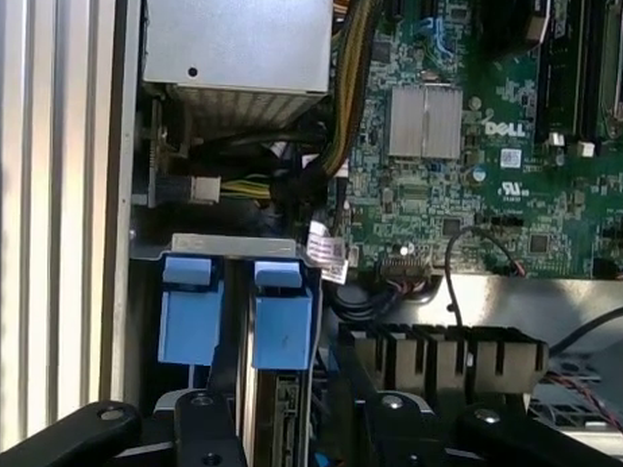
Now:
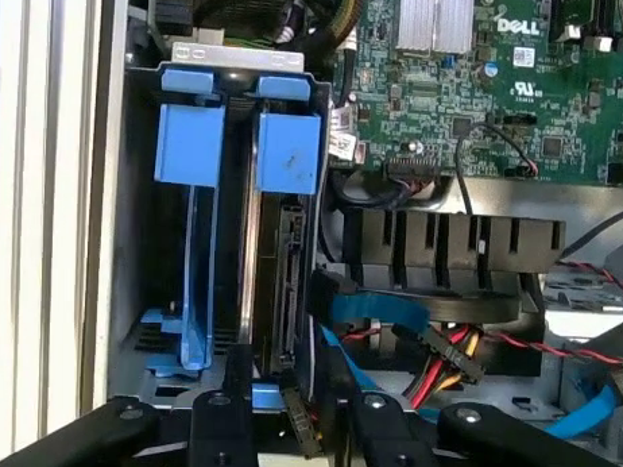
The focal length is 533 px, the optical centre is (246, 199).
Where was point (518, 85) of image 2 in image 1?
[505, 185]
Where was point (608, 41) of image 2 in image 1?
[591, 146]
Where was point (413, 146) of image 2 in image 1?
[404, 249]
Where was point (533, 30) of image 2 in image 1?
[519, 132]
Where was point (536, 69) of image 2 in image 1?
[522, 169]
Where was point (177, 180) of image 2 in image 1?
[178, 360]
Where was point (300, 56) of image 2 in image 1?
[291, 241]
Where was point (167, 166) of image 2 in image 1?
[169, 349]
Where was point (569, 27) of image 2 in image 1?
[553, 134]
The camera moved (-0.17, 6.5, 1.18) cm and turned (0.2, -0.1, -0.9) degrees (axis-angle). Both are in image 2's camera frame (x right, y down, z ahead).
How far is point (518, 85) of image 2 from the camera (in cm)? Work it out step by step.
Match in image 1: (505, 185)
Lens distortion: small
Without the rotation = (505, 185) rotated by (-0.2, 0.1, 0.9) degrees = (506, 191)
Disparity in y = 191 - 85 = 106 px
Pixels from centre = 191 - 199 = -8 px
Depth = (focal length * move down - pixels from centre * move ahead) / disparity = (533 * 6.5 - (-8) * 1.18) / 106 = (3464.5 - (-9.44)) / 106 = 3473.94 / 106 = 32.8 cm
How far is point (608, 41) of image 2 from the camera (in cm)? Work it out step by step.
Match in image 1: (591, 146)
Lens distortion: too large to triangulate
Depth: about 30.6 cm
